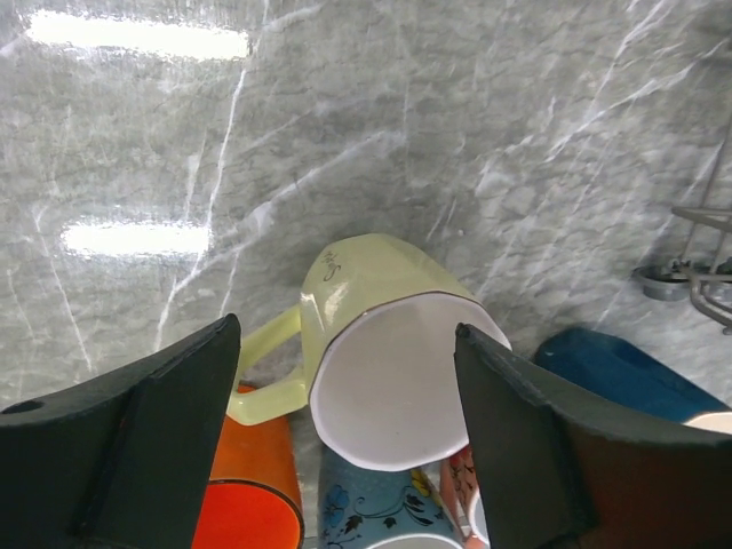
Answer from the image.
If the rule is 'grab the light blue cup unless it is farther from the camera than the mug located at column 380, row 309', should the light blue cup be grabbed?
no
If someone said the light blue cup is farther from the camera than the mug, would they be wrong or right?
right
